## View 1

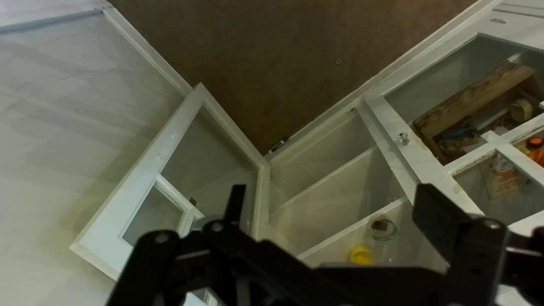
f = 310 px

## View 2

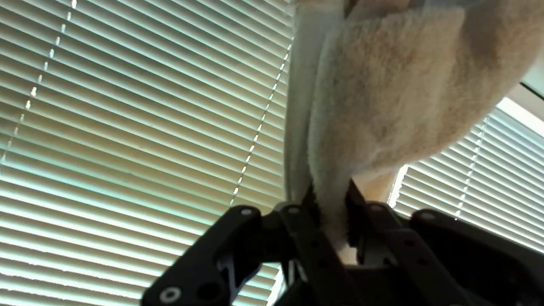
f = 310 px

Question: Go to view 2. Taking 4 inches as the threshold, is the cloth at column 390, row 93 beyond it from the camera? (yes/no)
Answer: yes

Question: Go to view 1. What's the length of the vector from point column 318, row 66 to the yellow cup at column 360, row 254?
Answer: about 30.5 inches

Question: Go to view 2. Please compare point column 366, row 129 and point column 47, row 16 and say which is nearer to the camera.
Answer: point column 366, row 129

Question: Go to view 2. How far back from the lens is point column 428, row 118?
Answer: about 6.1 inches

